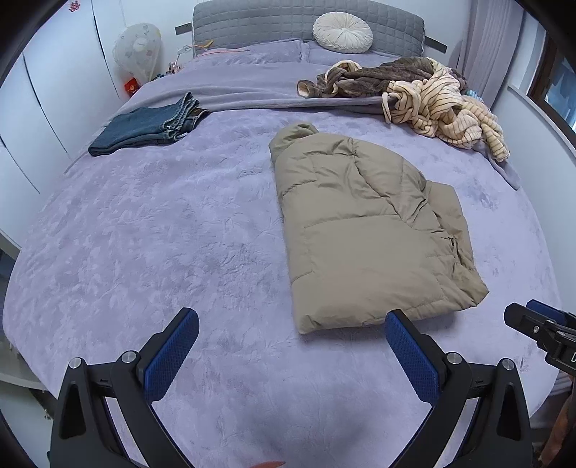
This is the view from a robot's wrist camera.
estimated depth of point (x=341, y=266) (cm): 24.0
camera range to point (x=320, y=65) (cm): 75.3
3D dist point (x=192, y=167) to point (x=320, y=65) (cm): 79.1
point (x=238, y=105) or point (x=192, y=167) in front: point (x=192, y=167)
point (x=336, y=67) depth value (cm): 50.0
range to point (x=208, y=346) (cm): 28.1
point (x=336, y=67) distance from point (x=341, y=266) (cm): 62.0
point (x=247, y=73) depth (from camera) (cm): 74.4
